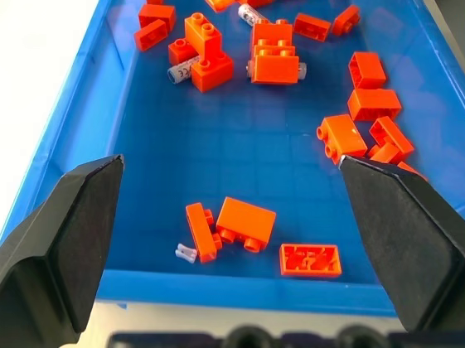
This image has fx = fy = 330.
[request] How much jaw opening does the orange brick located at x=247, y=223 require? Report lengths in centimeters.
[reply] Best guess: 2 cm.
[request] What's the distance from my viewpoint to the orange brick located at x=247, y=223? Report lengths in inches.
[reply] The orange brick located at x=247, y=223 sits about 7 in away.
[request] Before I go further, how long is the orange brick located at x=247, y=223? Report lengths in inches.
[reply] Estimated 1 in.
